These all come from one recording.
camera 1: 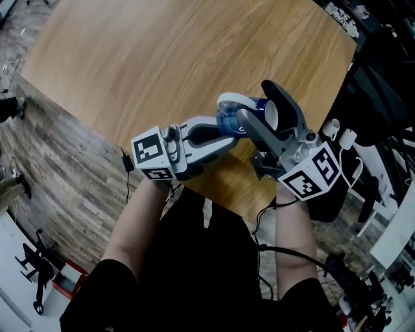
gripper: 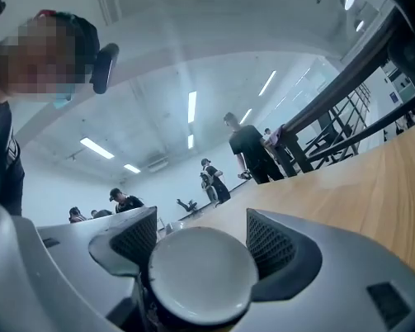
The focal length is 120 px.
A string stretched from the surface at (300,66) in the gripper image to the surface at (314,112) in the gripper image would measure 4.63 m.
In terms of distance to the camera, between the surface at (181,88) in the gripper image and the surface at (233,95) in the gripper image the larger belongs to the surface at (233,95) in the gripper image.
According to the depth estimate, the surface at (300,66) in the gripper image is 2.81 m from the camera.
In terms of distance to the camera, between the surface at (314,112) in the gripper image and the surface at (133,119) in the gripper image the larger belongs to the surface at (133,119) in the gripper image.
